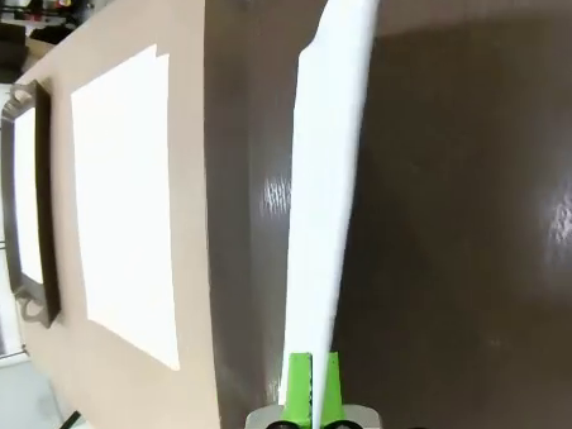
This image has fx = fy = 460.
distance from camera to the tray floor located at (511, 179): 188 mm
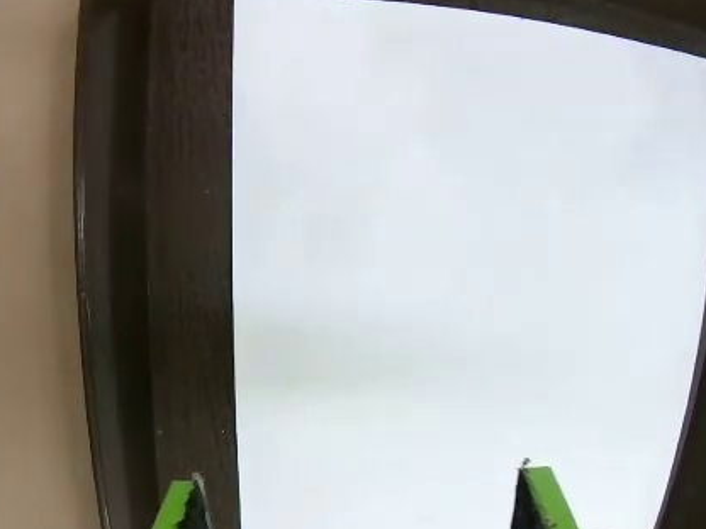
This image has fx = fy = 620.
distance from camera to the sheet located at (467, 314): 228 mm
